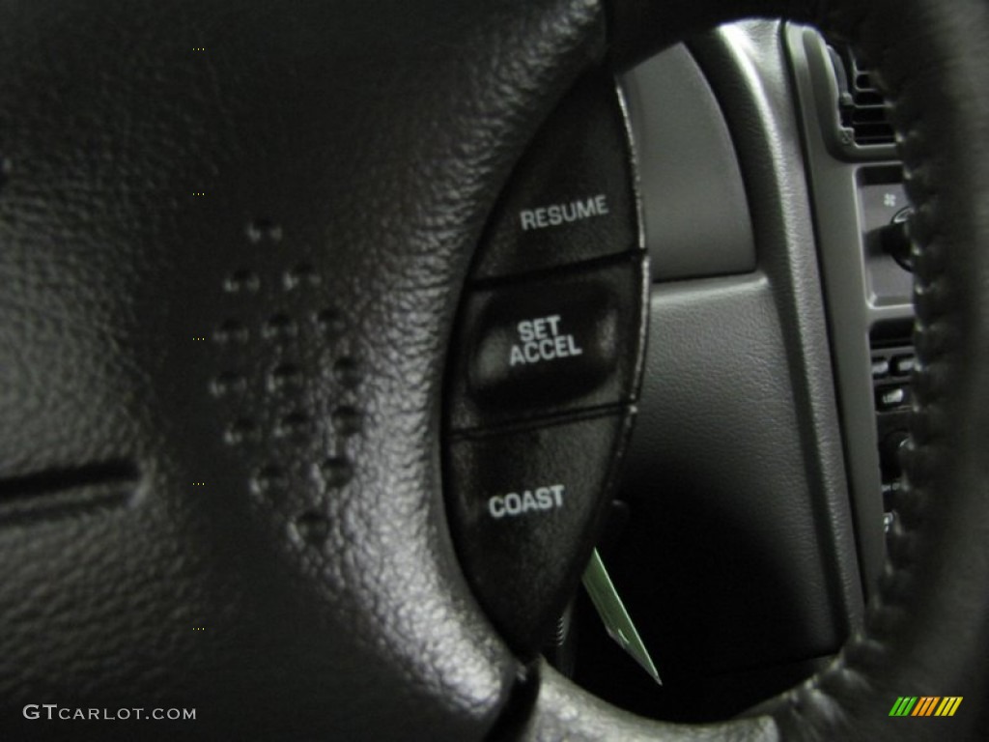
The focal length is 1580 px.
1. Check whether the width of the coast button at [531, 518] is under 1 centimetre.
No.
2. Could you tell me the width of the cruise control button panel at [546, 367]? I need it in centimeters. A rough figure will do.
Close to 3 centimetres.
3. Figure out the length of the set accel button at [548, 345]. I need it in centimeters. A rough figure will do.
Estimated 3 centimetres.
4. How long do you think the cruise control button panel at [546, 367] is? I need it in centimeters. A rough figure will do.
8 centimetres or so.
